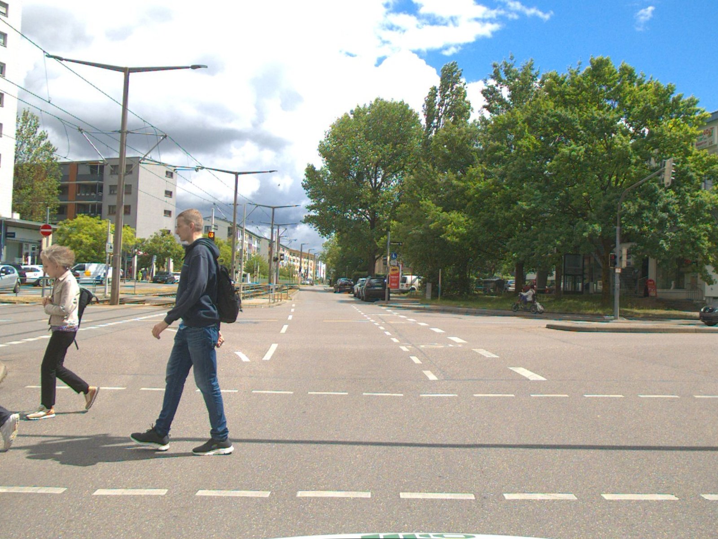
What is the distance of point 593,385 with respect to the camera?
9829 millimetres

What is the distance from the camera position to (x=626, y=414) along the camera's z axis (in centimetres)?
780

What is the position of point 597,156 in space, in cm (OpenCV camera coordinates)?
(1235, -559, 3719)

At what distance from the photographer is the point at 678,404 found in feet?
27.5

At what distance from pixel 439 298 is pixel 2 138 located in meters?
48.4

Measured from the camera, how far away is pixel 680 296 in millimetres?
42898

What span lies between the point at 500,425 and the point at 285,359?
5875mm

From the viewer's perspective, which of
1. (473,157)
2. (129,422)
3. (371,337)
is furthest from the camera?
(473,157)

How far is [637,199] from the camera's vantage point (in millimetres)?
32755

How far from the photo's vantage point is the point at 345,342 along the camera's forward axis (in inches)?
625

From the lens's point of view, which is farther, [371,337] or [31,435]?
[371,337]

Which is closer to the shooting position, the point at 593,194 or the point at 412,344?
the point at 412,344

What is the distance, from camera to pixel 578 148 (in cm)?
3321

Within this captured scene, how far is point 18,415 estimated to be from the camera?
5.95 metres

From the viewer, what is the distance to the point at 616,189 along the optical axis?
34040 millimetres

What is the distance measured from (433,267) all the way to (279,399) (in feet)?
128

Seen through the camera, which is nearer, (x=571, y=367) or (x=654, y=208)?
(x=571, y=367)

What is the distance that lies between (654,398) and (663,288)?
39.2 meters

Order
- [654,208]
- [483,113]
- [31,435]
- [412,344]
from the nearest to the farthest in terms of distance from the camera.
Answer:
[31,435] → [412,344] → [654,208] → [483,113]

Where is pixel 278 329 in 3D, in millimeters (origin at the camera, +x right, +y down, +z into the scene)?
(-2187, 1543, 19734)

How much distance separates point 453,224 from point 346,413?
1389 inches

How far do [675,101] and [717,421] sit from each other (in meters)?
29.4

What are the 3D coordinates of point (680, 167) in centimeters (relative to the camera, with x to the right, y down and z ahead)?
(1517, -458, 3378)
